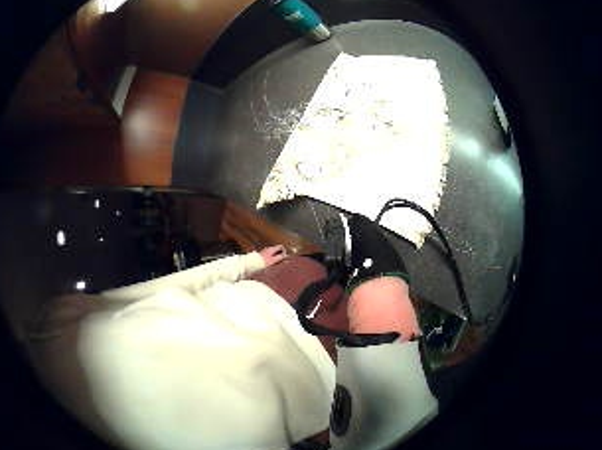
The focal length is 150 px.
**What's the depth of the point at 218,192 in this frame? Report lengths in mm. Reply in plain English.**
Close to 608 millimetres.

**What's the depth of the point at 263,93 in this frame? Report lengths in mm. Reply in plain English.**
Close to 405 millimetres.

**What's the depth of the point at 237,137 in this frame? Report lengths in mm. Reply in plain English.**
Close to 500 millimetres.

